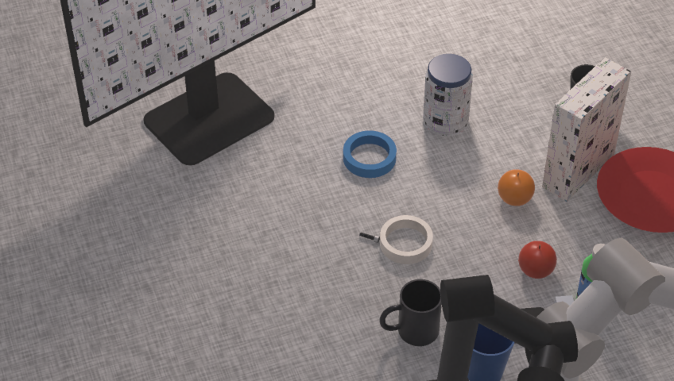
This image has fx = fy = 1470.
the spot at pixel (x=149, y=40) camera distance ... 2.64 meters.
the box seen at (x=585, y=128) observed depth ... 2.63 meters.
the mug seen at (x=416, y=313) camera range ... 2.47 meters.
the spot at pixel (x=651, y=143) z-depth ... 2.85 meters.
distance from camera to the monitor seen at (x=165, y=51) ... 2.69 meters.
